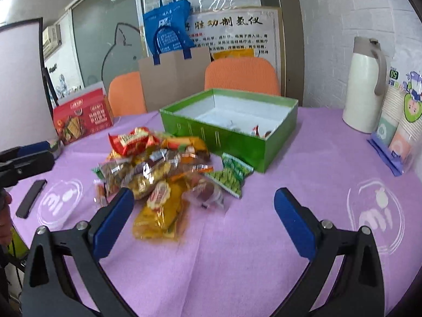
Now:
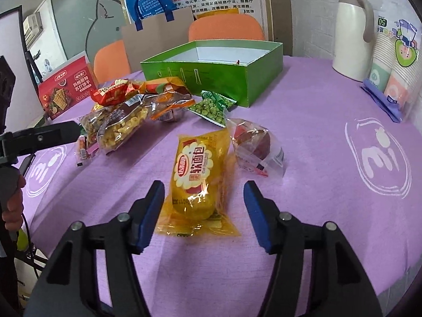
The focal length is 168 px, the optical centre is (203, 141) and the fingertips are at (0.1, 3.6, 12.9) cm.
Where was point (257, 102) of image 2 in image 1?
[271, 167]
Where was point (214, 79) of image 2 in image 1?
[234, 145]
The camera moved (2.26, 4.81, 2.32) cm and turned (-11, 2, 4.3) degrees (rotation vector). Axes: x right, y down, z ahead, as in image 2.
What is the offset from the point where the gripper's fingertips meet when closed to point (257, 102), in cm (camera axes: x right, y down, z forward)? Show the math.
Same point in image 1: (271, 167)
Lens distortion: too large to triangulate
Depth ~ 25.9 cm
Right of the camera ~ 8.9 cm
Down from the camera ~ -6.3 cm
From the fingertips = (right, down, depth) - fingertips = (8.9, -6.3, 25.9) - (0.1, 3.6, 12.9) = (8.8, -9.9, 13.0) cm
If I closed now, would that point be between the fingertips? no
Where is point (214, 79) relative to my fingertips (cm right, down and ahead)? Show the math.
Same point in image 1: (234, 145)
Lens distortion: too large to triangulate
Depth ~ 25.6 cm
Right of the camera ~ 1.9 cm
Down from the camera ~ -9.8 cm
From the fingertips = (right, down, depth) - fingertips = (1.9, -9.8, 25.6) - (0.1, 3.6, 12.9) = (1.8, -13.4, 12.7) cm
If I closed now, would that point be between the fingertips? no
